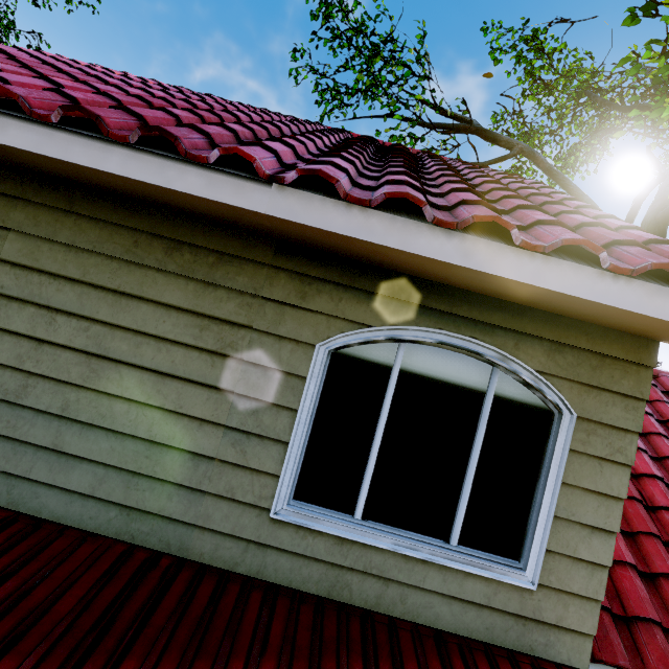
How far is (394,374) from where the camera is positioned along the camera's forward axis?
254 centimetres

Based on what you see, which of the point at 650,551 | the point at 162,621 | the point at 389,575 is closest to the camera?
the point at 162,621

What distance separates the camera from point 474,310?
2.53 metres

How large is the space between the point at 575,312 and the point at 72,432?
148 inches

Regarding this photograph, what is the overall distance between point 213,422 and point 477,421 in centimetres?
199

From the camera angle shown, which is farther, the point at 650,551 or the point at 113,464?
the point at 650,551

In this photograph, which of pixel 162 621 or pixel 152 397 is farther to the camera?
pixel 152 397

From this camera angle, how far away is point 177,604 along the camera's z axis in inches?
83.7

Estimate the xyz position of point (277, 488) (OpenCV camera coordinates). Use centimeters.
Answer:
(-42, 113, 245)

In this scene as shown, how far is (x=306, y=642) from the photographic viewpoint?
2111 millimetres

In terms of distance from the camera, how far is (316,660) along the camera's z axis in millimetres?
2010

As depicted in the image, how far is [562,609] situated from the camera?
243cm

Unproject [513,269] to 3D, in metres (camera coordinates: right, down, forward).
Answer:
(1.11, -0.40, 2.07)

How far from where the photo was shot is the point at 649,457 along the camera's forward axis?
4906 millimetres

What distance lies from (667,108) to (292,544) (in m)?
10.8

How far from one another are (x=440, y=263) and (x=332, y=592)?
2443 millimetres

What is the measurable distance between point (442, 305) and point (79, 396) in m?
2.81

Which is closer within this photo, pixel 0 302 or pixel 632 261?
pixel 632 261

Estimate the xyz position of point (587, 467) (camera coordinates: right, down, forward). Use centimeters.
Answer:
(188, 99, 248)

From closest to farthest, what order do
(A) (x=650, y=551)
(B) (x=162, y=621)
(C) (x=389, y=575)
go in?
1. (B) (x=162, y=621)
2. (C) (x=389, y=575)
3. (A) (x=650, y=551)

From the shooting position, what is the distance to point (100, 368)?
2516 mm

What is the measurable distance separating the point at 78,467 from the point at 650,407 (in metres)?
8.02

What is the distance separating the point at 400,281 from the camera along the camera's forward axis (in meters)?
2.55
